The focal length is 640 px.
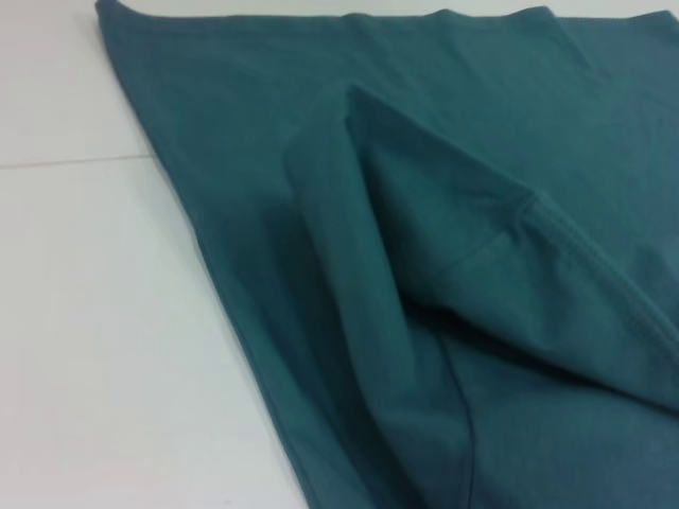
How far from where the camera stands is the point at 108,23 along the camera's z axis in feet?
1.303

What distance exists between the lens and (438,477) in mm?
224

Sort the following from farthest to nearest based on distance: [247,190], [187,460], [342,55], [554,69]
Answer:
[554,69]
[342,55]
[247,190]
[187,460]

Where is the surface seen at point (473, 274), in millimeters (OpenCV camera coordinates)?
(54, 6, 249)

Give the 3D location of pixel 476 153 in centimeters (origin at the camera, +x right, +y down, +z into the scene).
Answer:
(8.6, -6.3, 38.7)

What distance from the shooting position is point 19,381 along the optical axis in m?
0.223

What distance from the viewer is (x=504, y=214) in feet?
0.805

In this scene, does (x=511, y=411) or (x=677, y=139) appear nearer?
(x=511, y=411)

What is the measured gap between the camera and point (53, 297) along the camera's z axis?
25.1 cm

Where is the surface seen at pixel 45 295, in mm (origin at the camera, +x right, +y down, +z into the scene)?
(-110, 14, 250)

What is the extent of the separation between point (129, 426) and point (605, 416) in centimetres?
17.7

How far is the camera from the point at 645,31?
59.8 cm

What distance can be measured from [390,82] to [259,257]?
0.645 feet

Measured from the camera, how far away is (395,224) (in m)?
0.258

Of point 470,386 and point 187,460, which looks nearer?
point 187,460

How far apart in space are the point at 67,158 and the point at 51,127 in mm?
26

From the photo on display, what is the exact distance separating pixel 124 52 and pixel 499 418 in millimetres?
291

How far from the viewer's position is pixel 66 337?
239 millimetres

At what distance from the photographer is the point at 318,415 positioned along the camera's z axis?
234mm

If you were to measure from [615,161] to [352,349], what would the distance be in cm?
25.8

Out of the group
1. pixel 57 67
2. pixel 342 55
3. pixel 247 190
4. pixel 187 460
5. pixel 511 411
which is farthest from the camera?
pixel 342 55

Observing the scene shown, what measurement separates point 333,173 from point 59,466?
13.7cm

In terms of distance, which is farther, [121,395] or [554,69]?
[554,69]
